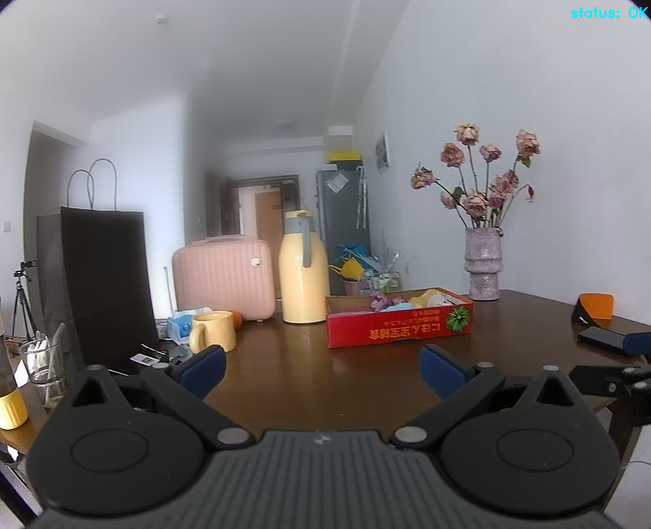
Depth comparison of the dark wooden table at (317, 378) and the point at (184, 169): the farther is the point at (184, 169).
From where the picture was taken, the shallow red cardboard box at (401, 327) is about 0.60 metres away.
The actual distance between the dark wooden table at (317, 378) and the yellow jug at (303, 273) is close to 0.37 metres.
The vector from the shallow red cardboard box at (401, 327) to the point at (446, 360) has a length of 0.50 metres.
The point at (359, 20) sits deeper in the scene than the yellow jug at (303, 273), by 0.83 metres.
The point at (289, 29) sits 1.81 metres from the camera.
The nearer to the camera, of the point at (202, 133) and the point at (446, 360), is the point at (446, 360).
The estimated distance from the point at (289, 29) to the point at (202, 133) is 1.97 metres.
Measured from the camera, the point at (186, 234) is 2.87 metres away.
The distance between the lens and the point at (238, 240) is 0.84 metres.
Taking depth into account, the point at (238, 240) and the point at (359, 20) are 1.98 metres apart.
